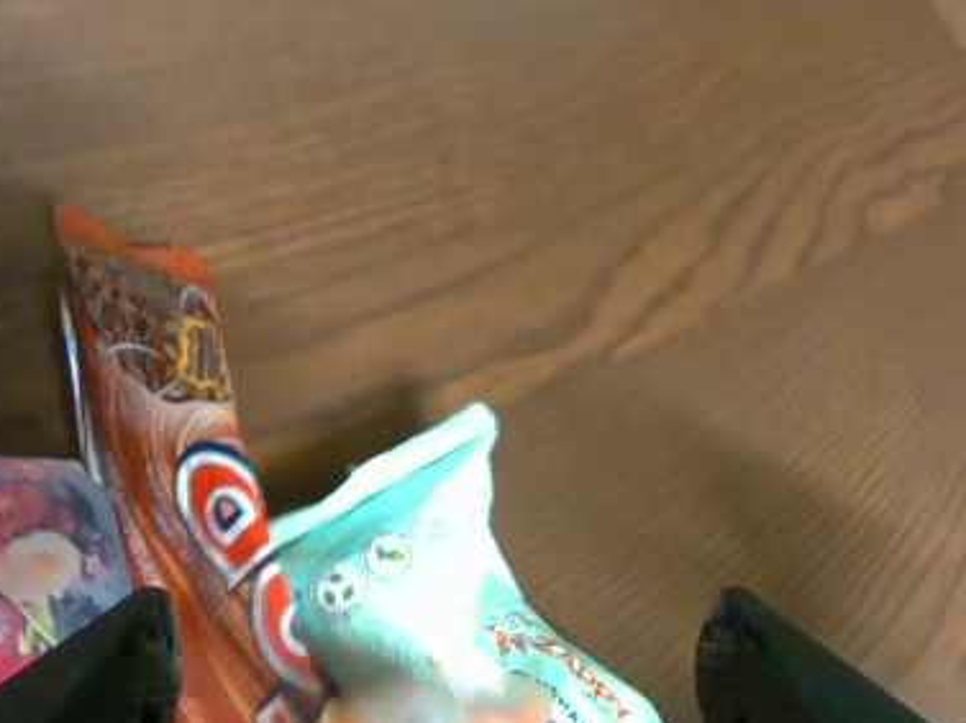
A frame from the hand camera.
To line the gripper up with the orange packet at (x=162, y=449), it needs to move 6.5 cm to the left.
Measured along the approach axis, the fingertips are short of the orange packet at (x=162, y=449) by 9.6 cm.
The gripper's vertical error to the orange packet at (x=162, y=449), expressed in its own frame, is 3.9 cm down.
